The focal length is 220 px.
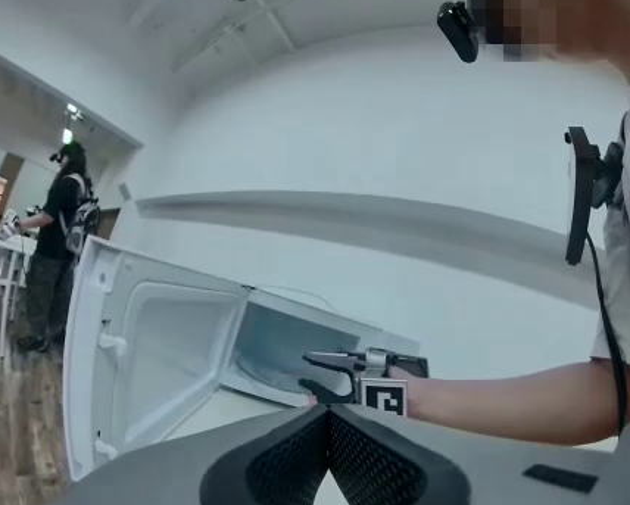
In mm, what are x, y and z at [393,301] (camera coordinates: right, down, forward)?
(308, 183, 817)

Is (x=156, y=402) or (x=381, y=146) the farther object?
(x=381, y=146)

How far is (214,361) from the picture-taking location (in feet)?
1.323

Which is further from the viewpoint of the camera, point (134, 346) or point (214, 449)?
point (134, 346)

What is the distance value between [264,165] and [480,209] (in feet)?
3.420

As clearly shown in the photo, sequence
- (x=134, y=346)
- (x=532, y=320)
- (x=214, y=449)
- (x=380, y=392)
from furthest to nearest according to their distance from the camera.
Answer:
(x=532, y=320) → (x=380, y=392) → (x=134, y=346) → (x=214, y=449)

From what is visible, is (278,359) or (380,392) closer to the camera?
(380,392)

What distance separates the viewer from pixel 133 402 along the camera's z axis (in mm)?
170

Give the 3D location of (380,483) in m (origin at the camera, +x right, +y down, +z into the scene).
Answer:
(0.024, 0.083, 0.052)

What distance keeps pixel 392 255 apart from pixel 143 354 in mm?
866

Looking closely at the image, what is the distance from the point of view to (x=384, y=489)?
4.9cm

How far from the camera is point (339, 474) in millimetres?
74

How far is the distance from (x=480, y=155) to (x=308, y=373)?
3.283ft

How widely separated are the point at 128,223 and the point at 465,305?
3159 mm

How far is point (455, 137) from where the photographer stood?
0.780 metres

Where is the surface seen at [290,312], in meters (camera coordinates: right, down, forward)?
(-0.056, 0.135, 0.486)

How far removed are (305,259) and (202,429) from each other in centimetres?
83.6

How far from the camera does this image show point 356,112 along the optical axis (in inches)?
41.72

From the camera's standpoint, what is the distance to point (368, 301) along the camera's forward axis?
861mm

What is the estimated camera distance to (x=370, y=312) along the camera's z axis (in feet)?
2.754

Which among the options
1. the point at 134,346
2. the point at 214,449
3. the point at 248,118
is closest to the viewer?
the point at 214,449

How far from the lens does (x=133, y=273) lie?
0.515ft

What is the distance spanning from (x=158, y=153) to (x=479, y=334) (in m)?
3.331
